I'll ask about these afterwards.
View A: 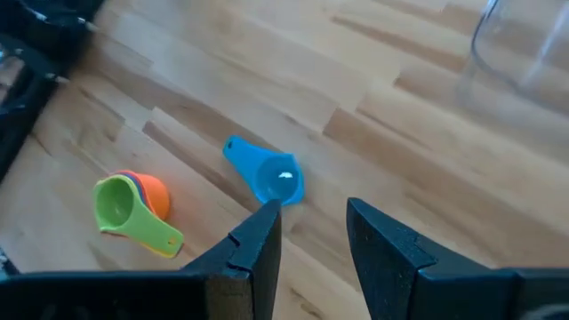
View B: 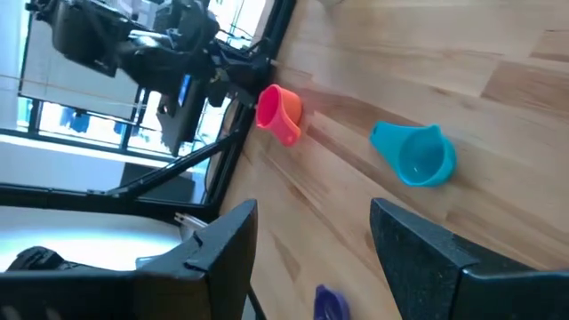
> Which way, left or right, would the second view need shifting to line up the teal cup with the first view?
left
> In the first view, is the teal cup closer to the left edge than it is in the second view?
yes
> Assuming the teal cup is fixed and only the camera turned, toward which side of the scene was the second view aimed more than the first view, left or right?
left
